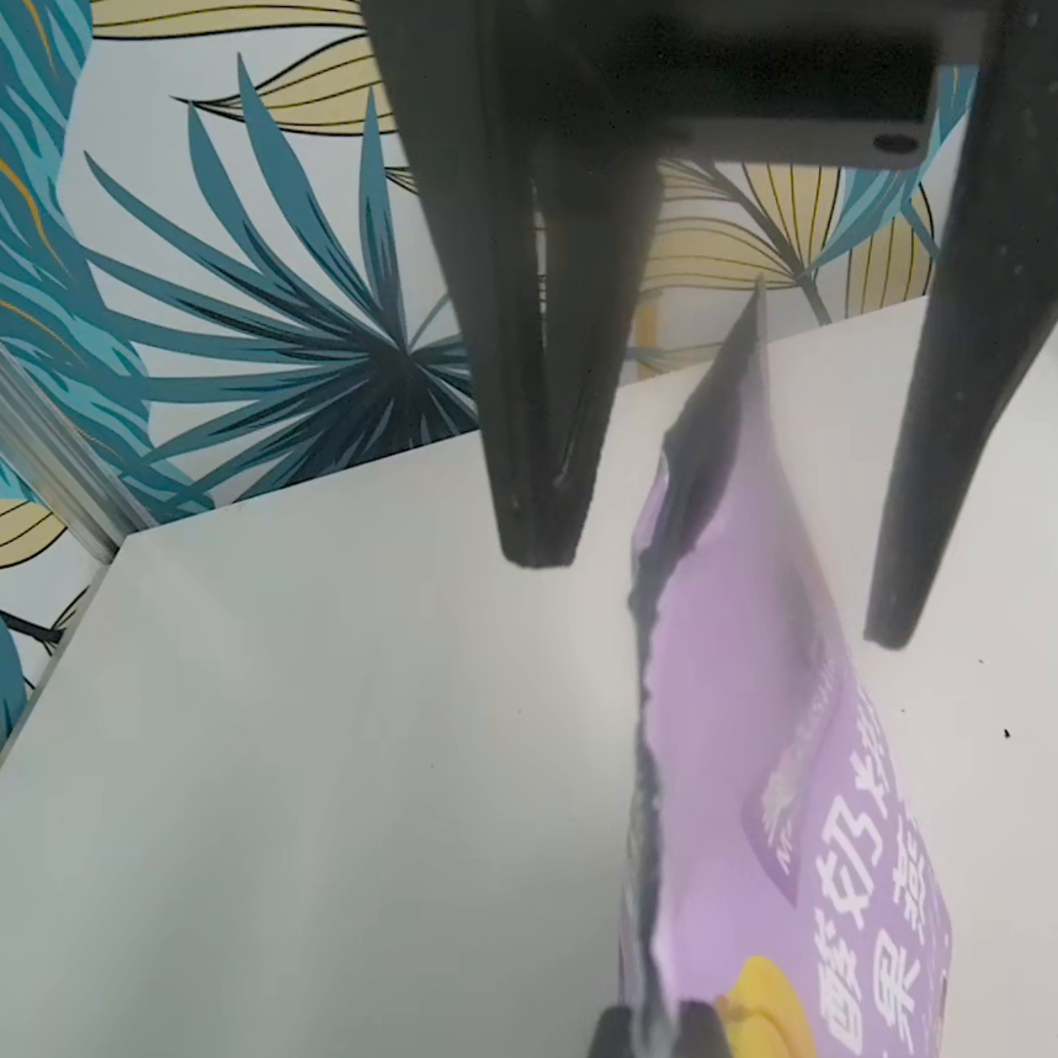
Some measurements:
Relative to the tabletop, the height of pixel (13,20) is 290 mm.
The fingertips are 206 mm off the tabletop.
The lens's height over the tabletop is 305 mm.
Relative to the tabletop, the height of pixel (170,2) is 273 mm.
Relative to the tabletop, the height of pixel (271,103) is 214 mm.
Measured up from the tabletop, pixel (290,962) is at 0 mm.
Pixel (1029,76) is 271 mm above the tabletop.
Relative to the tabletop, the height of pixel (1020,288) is 252 mm.
